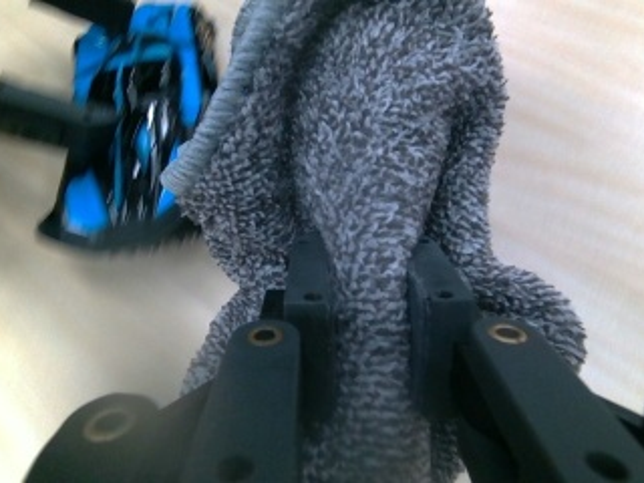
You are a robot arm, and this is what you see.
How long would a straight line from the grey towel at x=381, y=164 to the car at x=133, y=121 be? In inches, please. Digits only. 5.6
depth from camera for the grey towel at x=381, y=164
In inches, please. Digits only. 3.0
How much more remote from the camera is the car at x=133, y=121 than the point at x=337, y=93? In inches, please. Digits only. 3.8
